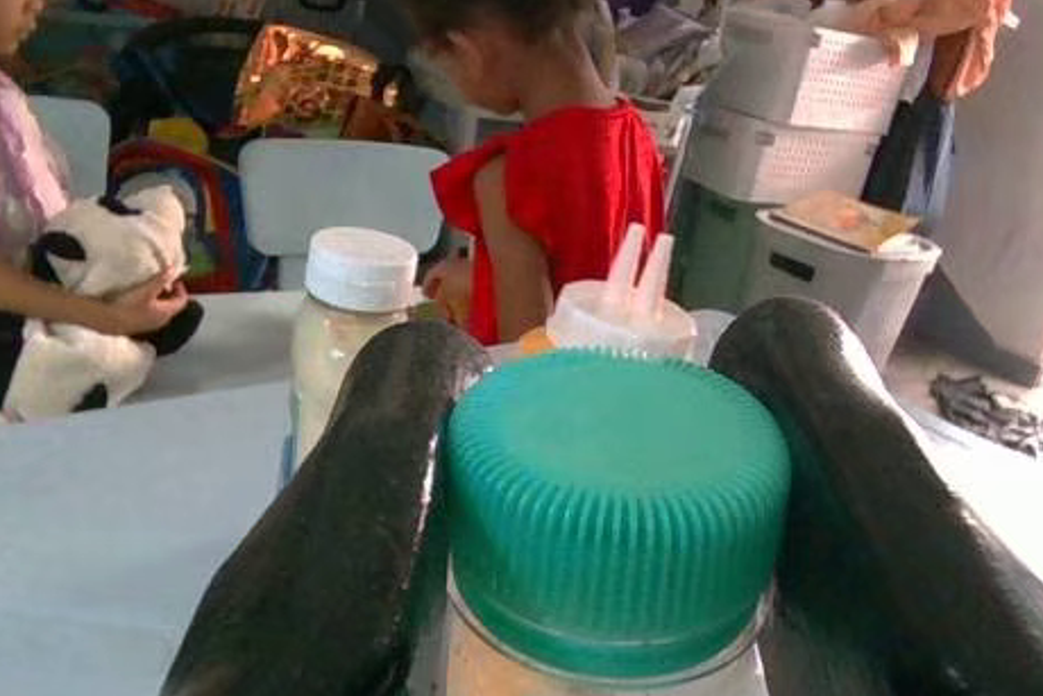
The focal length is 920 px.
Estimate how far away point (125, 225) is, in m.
0.944
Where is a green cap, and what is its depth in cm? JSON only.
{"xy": [617, 484], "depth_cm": 7.3}
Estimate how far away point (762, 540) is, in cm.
7.4
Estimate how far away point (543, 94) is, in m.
0.888
